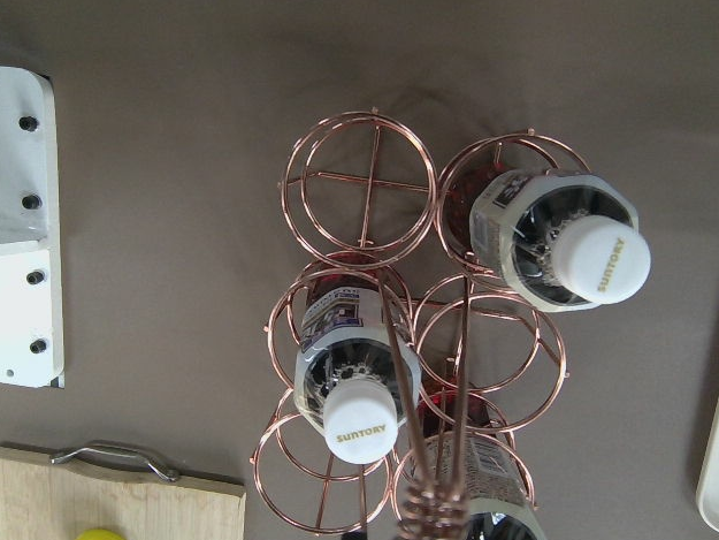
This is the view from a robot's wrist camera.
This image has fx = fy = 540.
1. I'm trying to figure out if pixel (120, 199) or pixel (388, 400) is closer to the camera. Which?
Pixel (388, 400).
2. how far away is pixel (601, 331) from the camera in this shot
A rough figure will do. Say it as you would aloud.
Sixteen inches.
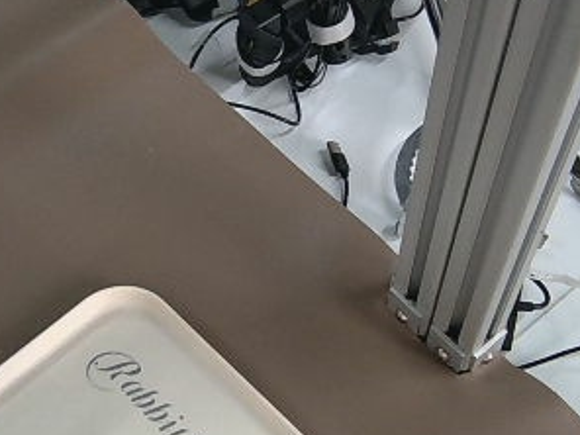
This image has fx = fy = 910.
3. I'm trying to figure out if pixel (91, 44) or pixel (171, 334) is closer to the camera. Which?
Pixel (171, 334).
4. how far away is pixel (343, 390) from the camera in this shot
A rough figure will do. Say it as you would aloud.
Twenty-one inches.
